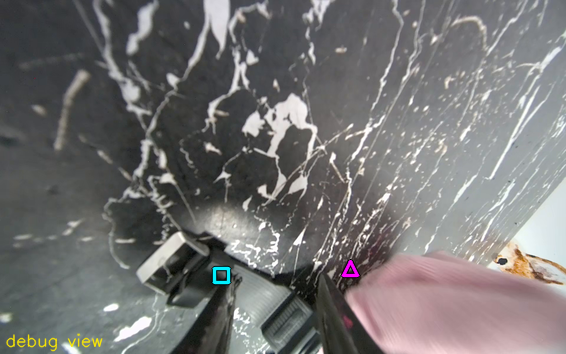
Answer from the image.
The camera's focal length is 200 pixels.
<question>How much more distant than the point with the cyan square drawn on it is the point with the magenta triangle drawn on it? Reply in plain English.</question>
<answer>Looks like 7.4 cm.</answer>
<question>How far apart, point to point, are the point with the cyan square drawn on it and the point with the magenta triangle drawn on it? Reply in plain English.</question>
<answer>My estimate is 11.2 cm.</answer>
